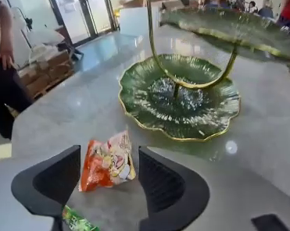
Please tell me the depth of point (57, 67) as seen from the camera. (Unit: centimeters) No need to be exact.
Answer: approx. 125 centimeters
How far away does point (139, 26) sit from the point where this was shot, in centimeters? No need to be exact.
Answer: approx. 230 centimeters
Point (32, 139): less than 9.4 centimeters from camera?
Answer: no
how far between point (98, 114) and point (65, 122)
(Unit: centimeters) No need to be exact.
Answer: approx. 8 centimeters
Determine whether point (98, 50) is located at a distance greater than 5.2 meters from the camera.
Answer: no
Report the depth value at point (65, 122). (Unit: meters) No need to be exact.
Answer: approx. 0.23 meters
